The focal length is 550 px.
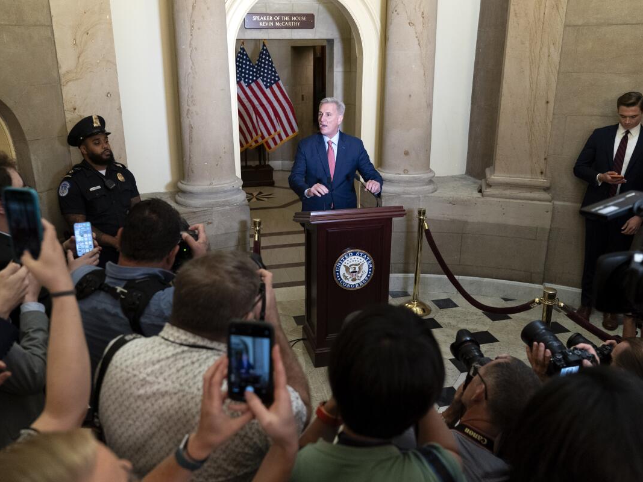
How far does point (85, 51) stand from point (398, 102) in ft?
9.90

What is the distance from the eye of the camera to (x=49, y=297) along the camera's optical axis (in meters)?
2.41

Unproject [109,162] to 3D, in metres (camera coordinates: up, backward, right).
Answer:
(0.65, -4.51, -1.76)

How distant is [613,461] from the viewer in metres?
1.04

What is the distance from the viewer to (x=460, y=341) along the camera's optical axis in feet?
7.81

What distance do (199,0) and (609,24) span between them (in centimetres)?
374

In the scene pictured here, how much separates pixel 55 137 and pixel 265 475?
14.1ft

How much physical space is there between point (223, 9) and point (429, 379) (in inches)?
185

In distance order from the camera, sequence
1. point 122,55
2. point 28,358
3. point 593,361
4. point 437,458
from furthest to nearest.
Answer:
point 122,55
point 593,361
point 28,358
point 437,458

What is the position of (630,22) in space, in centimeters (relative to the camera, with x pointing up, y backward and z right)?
(198, -499, 279)

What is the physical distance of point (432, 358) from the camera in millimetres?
1267

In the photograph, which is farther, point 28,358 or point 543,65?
point 543,65

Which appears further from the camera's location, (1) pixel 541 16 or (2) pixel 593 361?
(1) pixel 541 16

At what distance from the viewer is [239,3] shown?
18.1 ft

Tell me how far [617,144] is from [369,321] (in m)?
4.59

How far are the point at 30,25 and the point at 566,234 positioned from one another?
17.3 ft

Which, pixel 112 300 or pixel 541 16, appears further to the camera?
pixel 541 16

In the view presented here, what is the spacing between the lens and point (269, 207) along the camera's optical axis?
333 inches

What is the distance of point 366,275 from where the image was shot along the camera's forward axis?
4.32 metres

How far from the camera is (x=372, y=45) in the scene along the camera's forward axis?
5964 millimetres

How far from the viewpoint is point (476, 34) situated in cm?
603

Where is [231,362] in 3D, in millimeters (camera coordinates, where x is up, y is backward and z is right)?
(-271, -1215, -201)

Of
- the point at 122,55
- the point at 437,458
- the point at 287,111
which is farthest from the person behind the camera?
the point at 287,111
